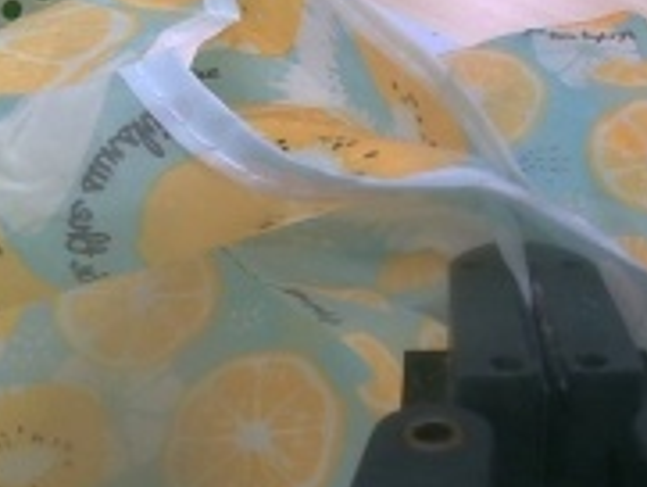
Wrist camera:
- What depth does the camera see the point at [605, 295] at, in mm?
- 91 mm
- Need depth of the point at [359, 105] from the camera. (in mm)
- 153 mm
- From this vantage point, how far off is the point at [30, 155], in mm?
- 138 mm
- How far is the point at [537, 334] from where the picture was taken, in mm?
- 87 mm
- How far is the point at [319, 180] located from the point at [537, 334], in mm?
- 48 mm
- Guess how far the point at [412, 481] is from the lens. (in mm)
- 64 mm
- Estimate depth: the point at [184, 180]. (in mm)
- 134 mm
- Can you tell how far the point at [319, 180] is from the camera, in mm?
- 123 mm
